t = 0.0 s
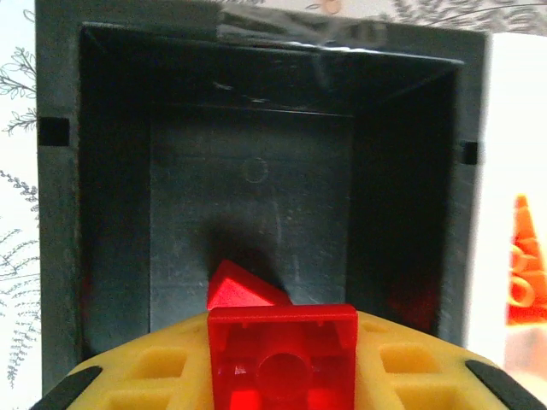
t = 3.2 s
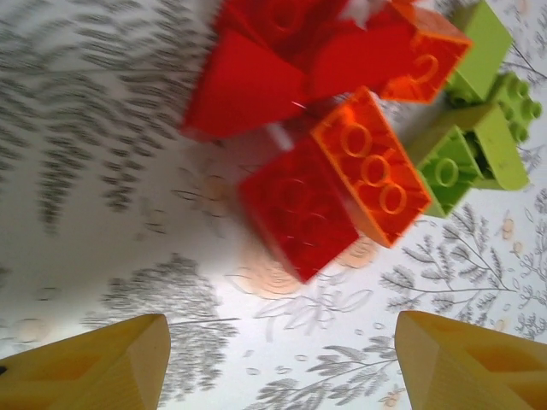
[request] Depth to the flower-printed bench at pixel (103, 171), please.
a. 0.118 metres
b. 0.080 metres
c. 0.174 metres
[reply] a
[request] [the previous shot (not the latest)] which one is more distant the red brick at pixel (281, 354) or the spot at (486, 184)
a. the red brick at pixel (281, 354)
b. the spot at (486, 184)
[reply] b
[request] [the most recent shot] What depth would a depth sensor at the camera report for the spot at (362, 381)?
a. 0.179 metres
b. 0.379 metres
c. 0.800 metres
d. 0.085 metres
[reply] a
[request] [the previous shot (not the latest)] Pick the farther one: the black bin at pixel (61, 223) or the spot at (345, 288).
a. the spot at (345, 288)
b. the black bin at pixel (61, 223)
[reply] a
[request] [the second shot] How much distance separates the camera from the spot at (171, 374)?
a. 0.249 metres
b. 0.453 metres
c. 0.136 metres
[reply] c
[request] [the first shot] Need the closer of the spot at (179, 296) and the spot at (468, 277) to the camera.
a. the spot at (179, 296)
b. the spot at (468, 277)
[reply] b
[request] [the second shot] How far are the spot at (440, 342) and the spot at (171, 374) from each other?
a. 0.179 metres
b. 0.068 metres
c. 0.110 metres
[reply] c
